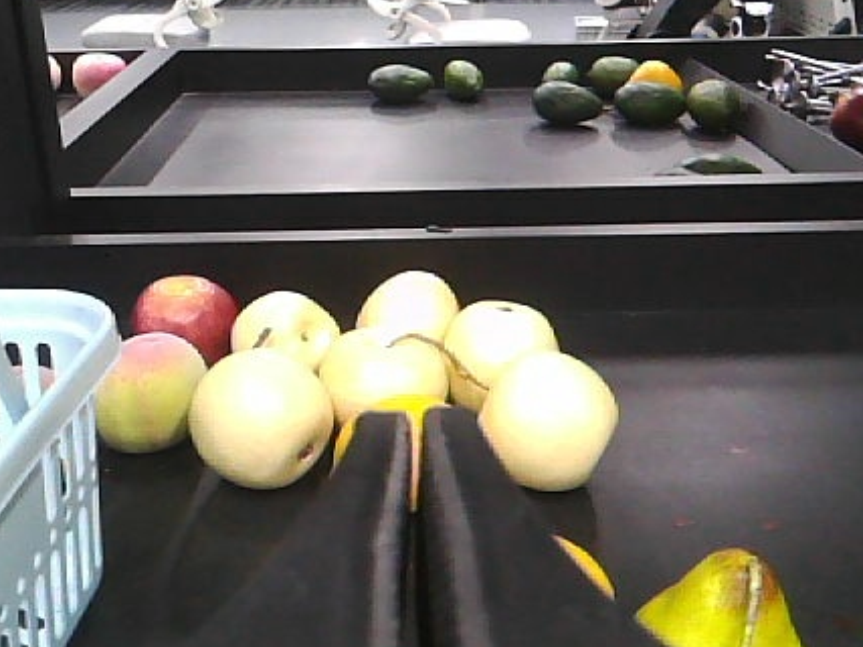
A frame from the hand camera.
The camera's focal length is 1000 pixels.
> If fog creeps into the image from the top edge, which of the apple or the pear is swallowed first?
the apple
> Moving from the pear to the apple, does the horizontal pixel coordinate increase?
no
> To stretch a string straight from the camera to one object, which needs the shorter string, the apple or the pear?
the pear
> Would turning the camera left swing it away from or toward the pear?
away from
